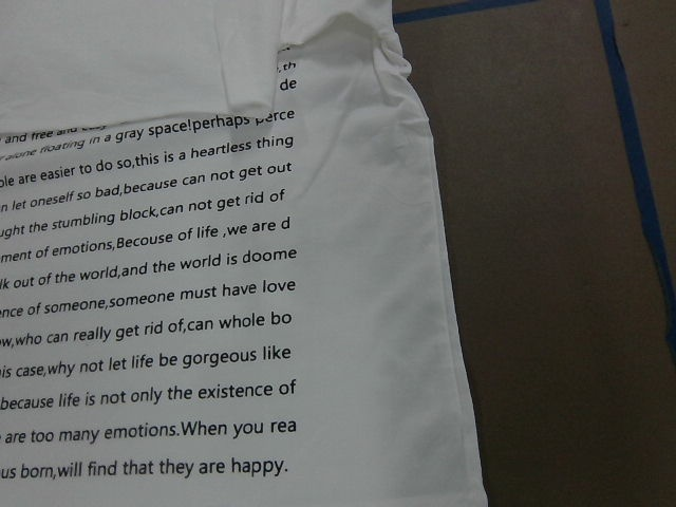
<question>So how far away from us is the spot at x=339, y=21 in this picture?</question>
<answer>37.6 centimeters</answer>
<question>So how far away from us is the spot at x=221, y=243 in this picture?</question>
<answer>35.2 centimeters</answer>
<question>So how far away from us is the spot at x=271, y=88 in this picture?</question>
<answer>36.9 centimeters</answer>
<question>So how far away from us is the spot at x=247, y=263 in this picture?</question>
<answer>34.3 centimeters</answer>
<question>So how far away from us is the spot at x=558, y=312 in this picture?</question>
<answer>29.3 centimeters</answer>
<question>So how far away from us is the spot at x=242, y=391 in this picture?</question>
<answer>31.6 centimeters</answer>
